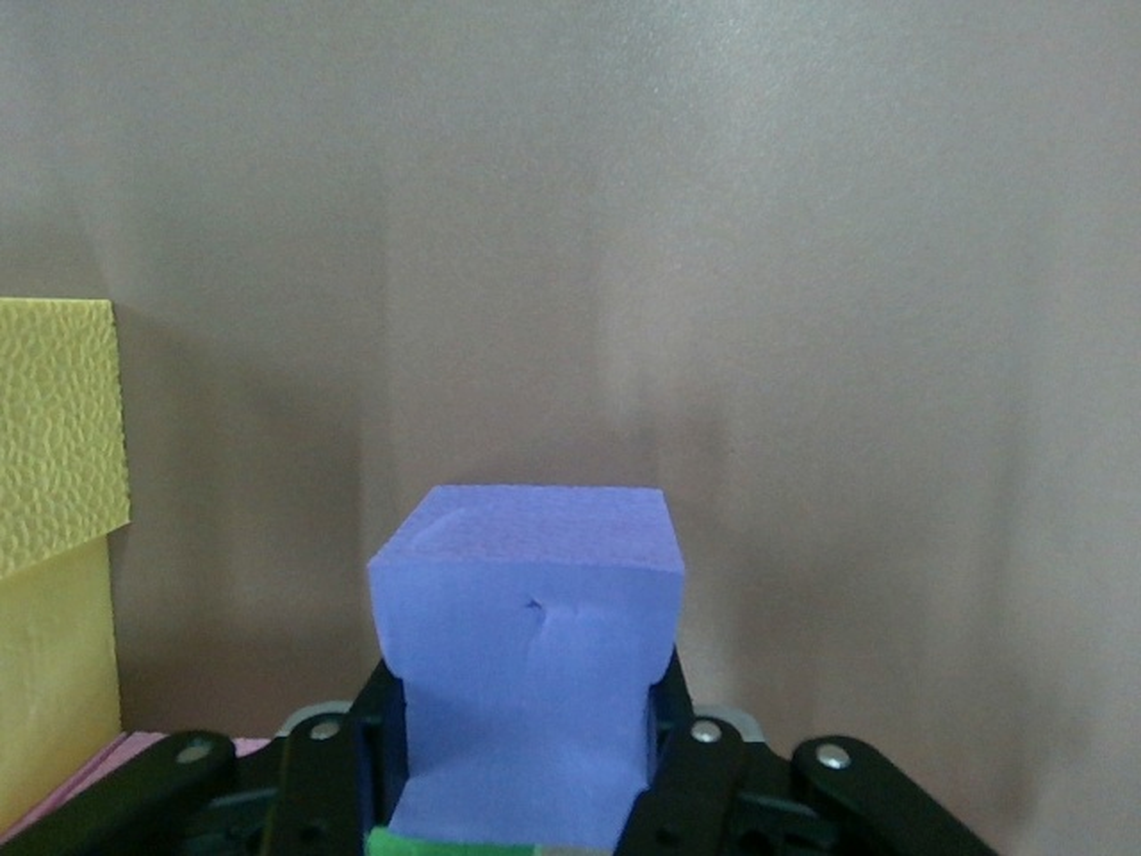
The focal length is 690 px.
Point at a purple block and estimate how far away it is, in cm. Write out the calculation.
Pixel: (528, 601)
Opposite edges: (389, 663), (663, 669)
Span in pixels = √((663 − 389)² + (669 − 663)²) = 274 px
True span ≈ 5.2 cm
Distance = focal length × true span / span in pixels = 690 × 5.2 / 274 = 13.1 cm
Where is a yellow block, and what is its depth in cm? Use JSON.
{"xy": [57, 642], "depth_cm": 17.5}
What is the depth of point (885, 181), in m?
0.172
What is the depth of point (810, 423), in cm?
18.2
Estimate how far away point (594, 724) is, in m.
0.131
